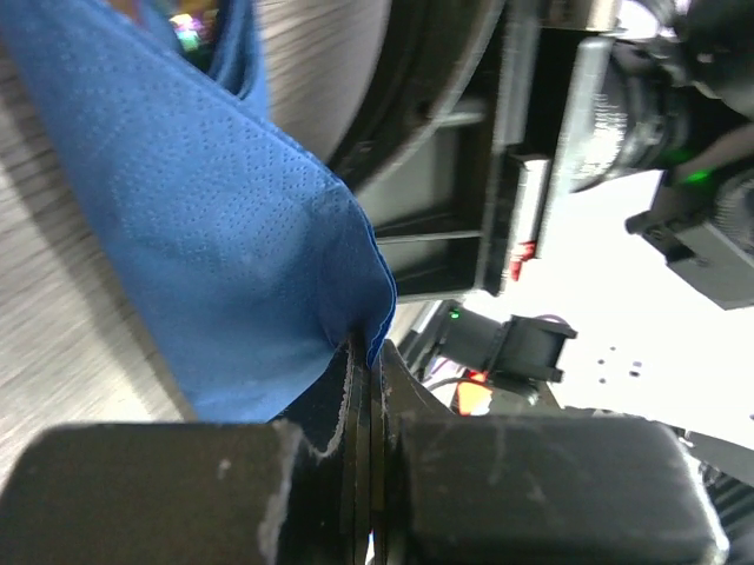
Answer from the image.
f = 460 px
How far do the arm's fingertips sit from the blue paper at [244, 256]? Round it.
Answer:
approx 0.05 m
